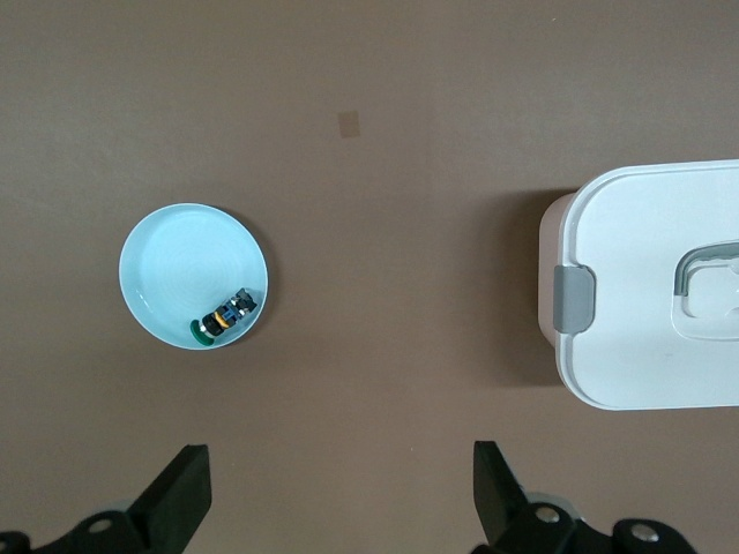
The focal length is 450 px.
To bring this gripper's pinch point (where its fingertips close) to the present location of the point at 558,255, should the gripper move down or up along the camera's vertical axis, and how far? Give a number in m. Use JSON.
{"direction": "up", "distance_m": 0.087}

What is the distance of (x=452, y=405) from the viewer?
60.0 centimetres

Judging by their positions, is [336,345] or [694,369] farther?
[336,345]

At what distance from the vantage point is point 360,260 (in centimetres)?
56.6

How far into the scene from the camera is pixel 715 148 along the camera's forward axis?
1.762 feet

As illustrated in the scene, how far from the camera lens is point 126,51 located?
20.60 inches

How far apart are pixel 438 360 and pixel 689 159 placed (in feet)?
1.30

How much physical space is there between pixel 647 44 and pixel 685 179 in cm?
22.8

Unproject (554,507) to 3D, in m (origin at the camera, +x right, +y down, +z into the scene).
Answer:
(0.043, 0.053, 0.105)

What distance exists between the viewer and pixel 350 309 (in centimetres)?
57.7

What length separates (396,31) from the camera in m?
0.52

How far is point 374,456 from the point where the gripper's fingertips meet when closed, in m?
0.48

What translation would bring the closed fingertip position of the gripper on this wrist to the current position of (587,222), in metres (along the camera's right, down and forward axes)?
(0.203, -0.116, 0.237)

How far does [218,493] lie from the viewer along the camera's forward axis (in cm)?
62.7

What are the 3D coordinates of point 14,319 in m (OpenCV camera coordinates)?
(-0.472, 0.049, 0.583)

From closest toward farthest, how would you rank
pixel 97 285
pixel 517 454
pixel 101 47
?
pixel 101 47 < pixel 97 285 < pixel 517 454

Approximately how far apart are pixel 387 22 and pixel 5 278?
578 mm

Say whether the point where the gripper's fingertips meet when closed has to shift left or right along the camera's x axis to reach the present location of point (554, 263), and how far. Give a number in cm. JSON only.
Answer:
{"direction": "right", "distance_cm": 18.7}

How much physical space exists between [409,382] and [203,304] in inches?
11.32

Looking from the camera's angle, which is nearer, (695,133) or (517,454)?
(695,133)

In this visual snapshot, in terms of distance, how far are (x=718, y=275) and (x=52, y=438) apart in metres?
0.83

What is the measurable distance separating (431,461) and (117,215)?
0.52 m

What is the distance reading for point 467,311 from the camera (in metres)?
0.58

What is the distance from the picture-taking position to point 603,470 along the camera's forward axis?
615mm

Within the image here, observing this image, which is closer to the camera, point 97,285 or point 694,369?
point 694,369

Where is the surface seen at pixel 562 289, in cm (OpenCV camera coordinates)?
(17.7, 0.7, 41.6)

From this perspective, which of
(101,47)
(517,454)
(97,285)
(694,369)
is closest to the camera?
(694,369)
